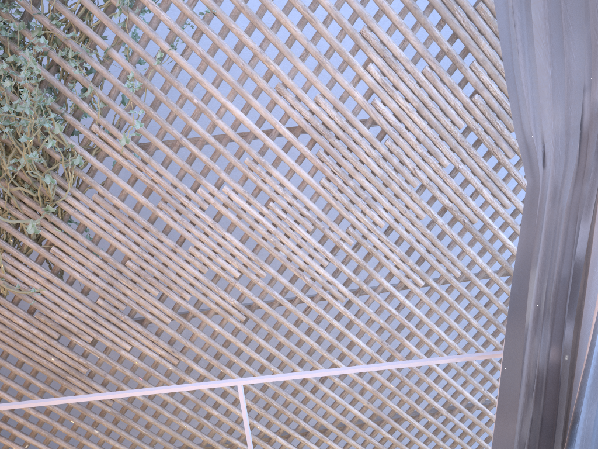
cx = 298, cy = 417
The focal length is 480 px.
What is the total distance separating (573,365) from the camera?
80 cm

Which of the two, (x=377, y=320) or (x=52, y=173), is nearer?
(x=52, y=173)

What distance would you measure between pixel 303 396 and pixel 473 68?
246cm

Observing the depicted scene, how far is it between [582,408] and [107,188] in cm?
222

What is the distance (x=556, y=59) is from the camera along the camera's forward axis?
62 centimetres

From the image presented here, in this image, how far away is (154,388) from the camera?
0.92m

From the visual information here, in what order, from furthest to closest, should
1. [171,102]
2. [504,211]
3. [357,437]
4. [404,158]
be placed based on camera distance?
[357,437]
[504,211]
[404,158]
[171,102]

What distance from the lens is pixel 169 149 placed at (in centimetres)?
213

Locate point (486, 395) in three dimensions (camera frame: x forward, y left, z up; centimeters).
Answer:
(281, -110, 13)

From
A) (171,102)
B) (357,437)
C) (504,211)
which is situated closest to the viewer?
(171,102)

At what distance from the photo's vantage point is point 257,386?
13.1 ft

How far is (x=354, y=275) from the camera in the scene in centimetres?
245

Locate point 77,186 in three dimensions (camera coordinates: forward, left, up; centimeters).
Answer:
(220, 101, 106)

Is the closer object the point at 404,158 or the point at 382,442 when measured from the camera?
the point at 404,158

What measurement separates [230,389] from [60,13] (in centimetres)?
171

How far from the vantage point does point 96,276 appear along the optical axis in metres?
2.30

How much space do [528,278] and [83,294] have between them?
7.11 ft

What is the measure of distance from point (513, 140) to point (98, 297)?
7.03 feet

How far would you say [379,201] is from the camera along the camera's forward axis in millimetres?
2325

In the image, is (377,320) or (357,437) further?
(357,437)

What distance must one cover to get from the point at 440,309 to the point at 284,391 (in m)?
0.95

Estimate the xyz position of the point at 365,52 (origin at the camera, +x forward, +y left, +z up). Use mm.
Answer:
(2077, -289, 1579)

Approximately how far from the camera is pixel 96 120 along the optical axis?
2057mm
